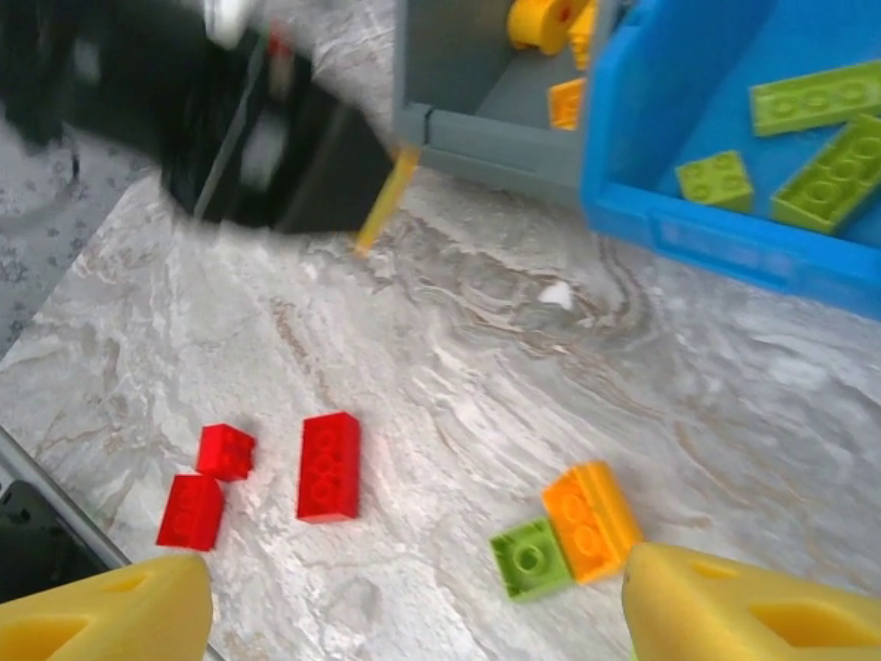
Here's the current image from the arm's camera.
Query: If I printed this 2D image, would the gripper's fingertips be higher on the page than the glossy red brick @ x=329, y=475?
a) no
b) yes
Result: a)
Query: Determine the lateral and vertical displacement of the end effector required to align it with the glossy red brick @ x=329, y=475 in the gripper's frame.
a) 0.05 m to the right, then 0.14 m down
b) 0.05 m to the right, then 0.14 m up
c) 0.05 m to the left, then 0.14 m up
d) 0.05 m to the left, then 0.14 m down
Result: d)
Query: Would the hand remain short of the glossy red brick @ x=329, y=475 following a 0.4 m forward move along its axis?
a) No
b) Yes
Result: a)
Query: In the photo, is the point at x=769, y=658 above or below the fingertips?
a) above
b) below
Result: b)
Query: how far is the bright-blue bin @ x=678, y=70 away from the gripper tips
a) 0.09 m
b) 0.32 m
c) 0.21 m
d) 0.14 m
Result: b)
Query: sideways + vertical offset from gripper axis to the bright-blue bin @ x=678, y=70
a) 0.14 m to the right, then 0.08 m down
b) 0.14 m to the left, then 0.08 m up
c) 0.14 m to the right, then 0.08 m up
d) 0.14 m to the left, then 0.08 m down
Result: c)
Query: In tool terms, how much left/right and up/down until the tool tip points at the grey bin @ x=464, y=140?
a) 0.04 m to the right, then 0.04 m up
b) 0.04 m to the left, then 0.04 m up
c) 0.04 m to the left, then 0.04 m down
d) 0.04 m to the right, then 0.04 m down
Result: a)
